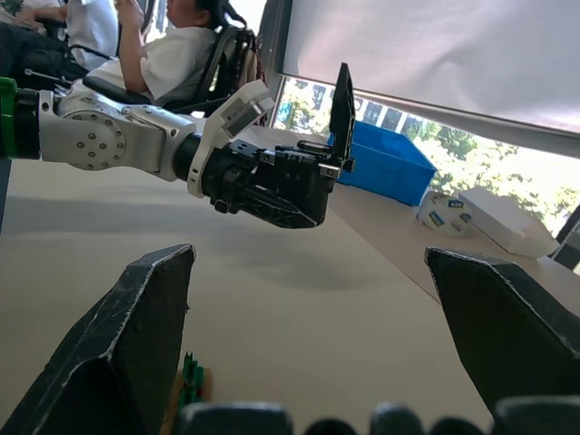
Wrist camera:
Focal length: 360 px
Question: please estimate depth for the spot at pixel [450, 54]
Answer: About 34.8 in.

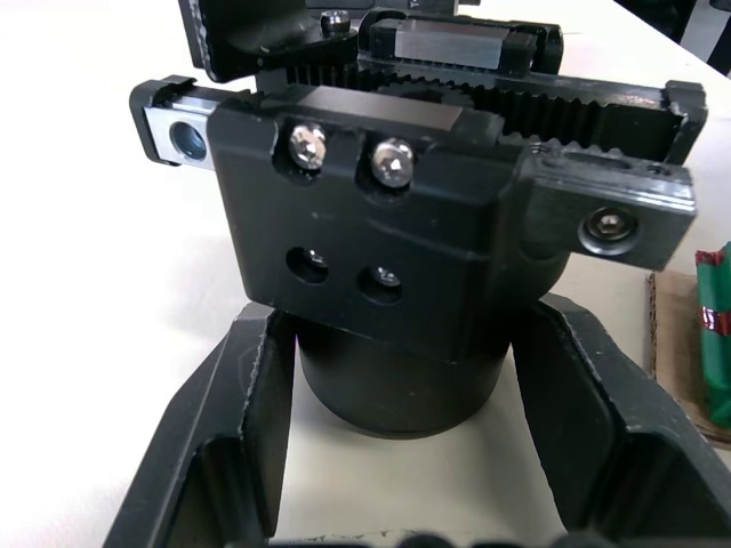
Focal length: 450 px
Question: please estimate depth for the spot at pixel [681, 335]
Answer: About 4.1 in.

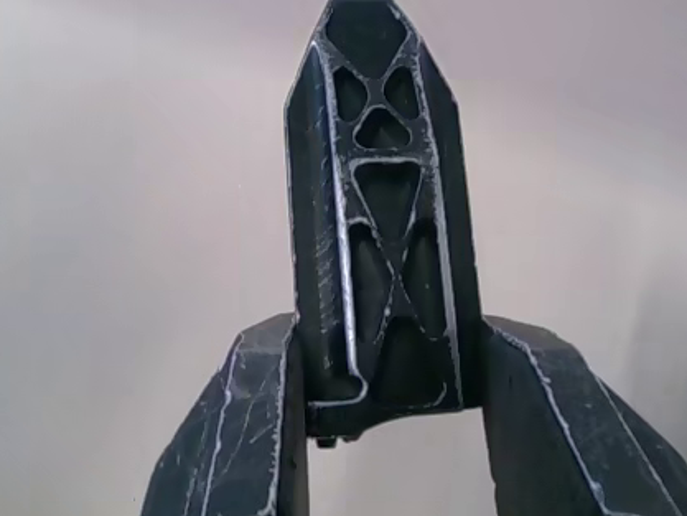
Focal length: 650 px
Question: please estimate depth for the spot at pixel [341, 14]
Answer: About 3.8 in.

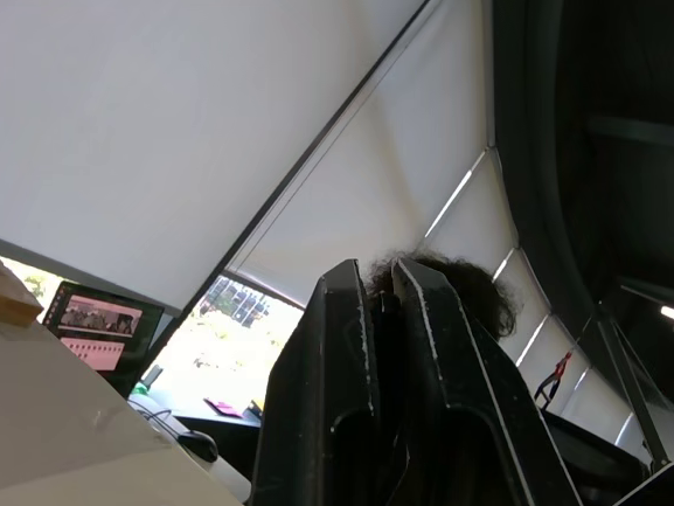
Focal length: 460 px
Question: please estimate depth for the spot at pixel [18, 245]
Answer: About 28.5 in.

